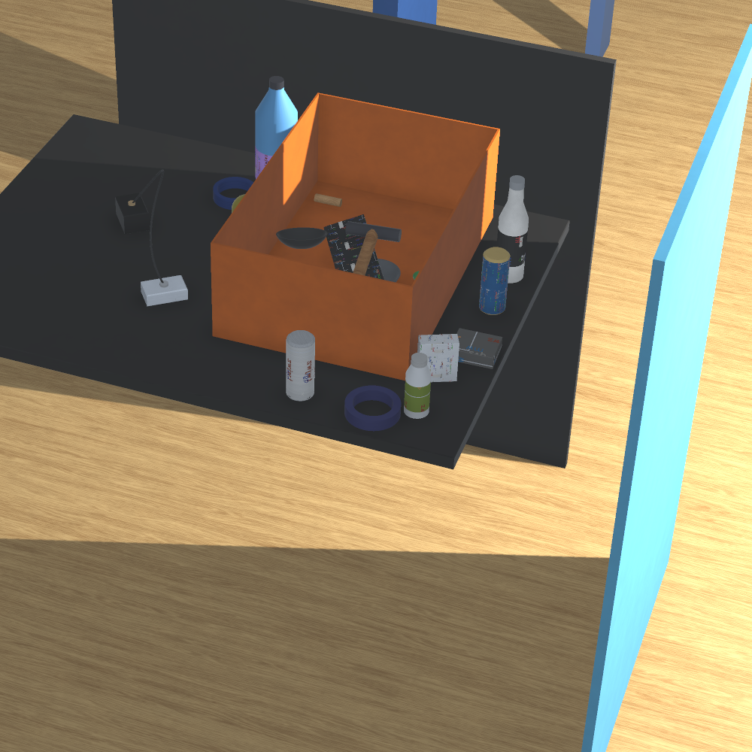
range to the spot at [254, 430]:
5.03 meters
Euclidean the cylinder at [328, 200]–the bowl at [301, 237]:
0.20 meters
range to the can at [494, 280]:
3.87 meters
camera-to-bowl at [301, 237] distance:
4.04 meters
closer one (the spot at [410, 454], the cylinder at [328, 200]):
the spot at [410, 454]
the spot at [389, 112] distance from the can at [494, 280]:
0.49 meters
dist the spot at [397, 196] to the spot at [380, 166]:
0.08 meters
